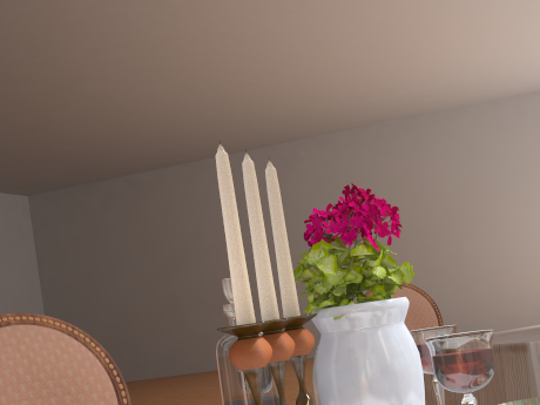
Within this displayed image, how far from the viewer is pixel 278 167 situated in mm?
19442

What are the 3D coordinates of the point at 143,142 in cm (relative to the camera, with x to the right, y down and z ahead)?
(-208, -98, 1725)

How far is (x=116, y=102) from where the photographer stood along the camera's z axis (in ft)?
46.3

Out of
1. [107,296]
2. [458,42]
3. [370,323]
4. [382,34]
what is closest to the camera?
[370,323]

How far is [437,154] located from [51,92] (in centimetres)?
792

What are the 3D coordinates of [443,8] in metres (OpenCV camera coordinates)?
(1.94, -2.16, 11.99)

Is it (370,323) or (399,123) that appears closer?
(370,323)

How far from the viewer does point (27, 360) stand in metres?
1.82

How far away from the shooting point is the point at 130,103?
563 inches

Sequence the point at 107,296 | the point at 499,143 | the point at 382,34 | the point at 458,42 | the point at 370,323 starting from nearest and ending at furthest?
the point at 370,323, the point at 382,34, the point at 458,42, the point at 499,143, the point at 107,296

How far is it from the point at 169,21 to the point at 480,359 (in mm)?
10239

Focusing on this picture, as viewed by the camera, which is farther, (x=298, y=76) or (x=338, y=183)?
(x=338, y=183)

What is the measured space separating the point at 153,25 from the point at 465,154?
8831 mm

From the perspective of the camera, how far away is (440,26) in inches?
502

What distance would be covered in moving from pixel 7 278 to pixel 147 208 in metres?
3.01

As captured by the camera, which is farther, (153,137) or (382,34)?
(153,137)

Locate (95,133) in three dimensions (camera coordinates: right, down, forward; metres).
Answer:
(-2.65, -1.04, 15.90)

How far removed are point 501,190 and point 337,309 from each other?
1754cm

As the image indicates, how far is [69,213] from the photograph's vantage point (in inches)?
818

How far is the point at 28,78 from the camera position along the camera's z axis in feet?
39.9

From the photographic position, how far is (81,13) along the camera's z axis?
10.2m

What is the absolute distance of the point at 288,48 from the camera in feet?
41.6

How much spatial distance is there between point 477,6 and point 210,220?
883 centimetres
